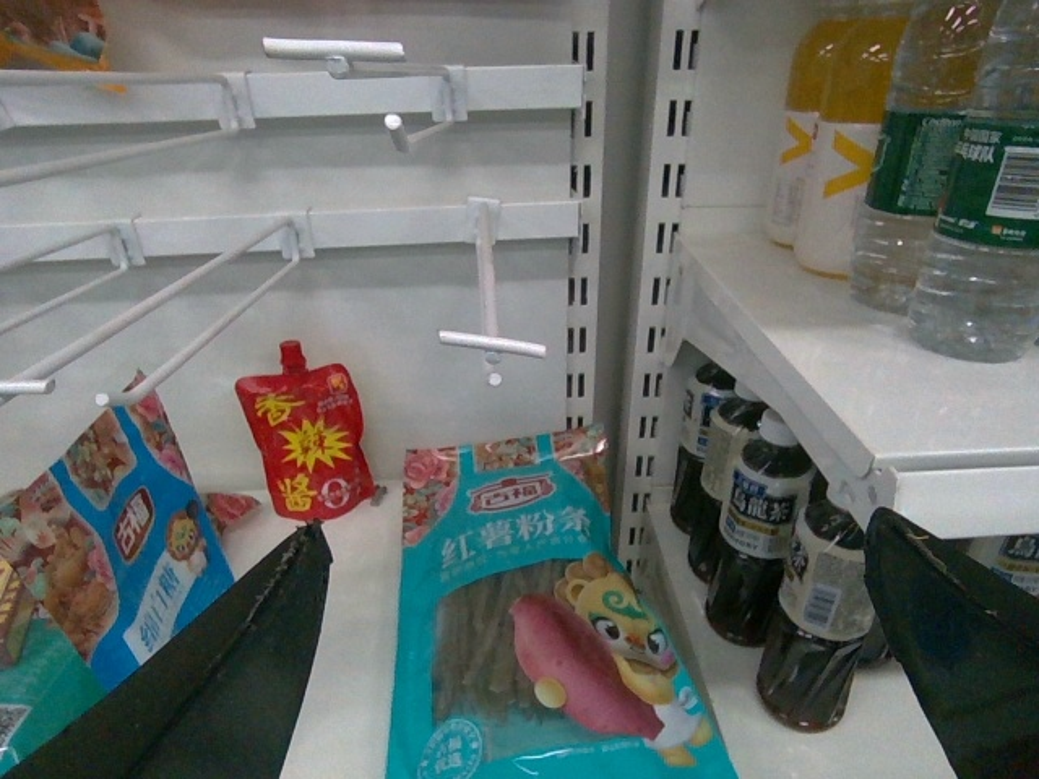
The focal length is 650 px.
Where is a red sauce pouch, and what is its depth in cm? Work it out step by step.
Position in the image: (306, 443)
Opposite edges: (257, 447), (360, 413)
Size in the image = √((360 − 257)² + (447 − 413)²) = 108 px
Physical size ≈ 9.4 cm
Distance = focal length × physical size / size in the image = 650 × 9.4 / 108 = 56.6 cm
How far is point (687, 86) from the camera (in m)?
0.51
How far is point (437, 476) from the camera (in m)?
0.63
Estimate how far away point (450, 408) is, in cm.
63.6
